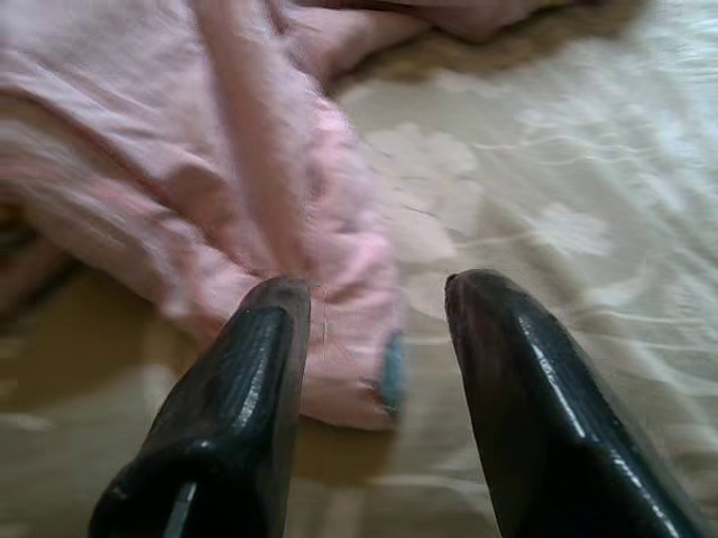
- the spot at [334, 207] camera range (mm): 233
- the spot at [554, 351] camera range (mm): 65
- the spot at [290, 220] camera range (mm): 226
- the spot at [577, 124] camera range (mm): 338
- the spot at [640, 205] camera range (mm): 293
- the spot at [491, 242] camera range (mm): 267
